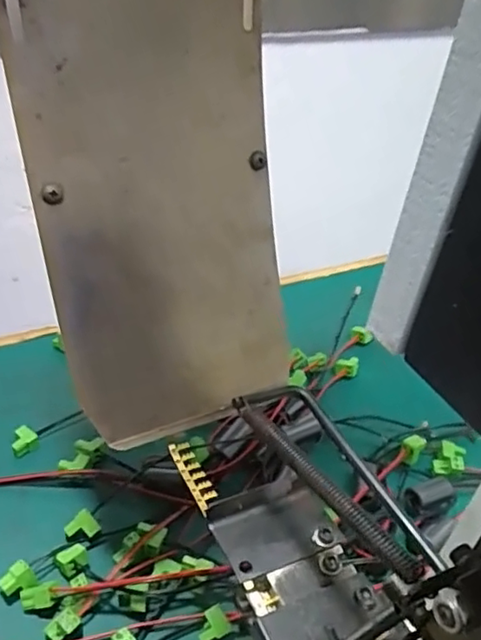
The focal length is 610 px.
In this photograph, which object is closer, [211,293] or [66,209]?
[66,209]

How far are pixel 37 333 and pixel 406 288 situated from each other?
431mm

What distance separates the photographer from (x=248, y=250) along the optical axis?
1.085 ft

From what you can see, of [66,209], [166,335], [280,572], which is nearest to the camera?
[280,572]

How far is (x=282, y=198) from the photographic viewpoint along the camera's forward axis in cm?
44.5

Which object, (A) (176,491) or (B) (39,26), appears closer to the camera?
(B) (39,26)

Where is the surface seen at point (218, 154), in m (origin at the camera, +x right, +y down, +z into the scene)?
(-0.011, -0.083, 0.316)

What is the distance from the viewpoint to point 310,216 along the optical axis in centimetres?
47.6

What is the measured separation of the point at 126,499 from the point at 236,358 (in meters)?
0.129

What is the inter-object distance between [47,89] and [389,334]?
0.641 feet

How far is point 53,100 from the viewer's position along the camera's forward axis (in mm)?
264

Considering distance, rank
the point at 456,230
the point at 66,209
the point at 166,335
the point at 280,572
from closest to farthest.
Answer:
the point at 456,230, the point at 280,572, the point at 66,209, the point at 166,335

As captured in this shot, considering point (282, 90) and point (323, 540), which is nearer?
point (323, 540)

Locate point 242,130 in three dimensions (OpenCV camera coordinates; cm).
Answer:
(0.1, -9.4, 31.1)

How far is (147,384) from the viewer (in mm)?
301

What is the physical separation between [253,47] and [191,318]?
0.135 m

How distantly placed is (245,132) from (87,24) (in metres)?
0.088

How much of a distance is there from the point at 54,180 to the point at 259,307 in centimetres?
12.3

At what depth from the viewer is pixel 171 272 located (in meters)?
0.316

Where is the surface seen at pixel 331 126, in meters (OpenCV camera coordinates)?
(0.055, -0.118, 0.385)

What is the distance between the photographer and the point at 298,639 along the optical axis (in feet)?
0.722

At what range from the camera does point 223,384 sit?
1.046 feet

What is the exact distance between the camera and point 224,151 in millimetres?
314
